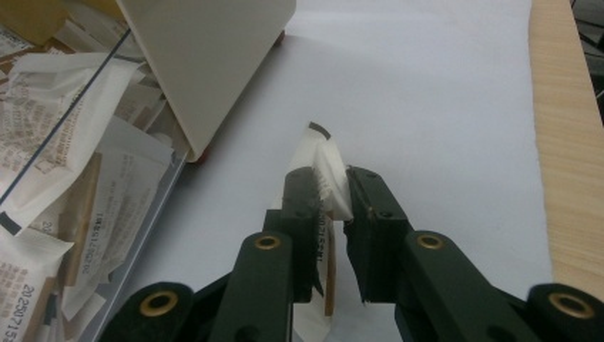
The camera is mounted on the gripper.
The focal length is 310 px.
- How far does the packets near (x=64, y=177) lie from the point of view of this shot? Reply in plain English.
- The packets near (x=64, y=177) sits about 3.7 in away.
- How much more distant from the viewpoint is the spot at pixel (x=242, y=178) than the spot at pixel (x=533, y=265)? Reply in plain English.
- Something like 1.4 in.
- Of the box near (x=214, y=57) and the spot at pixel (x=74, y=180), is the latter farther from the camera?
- No
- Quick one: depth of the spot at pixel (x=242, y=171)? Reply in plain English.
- 6.5 in from the camera.
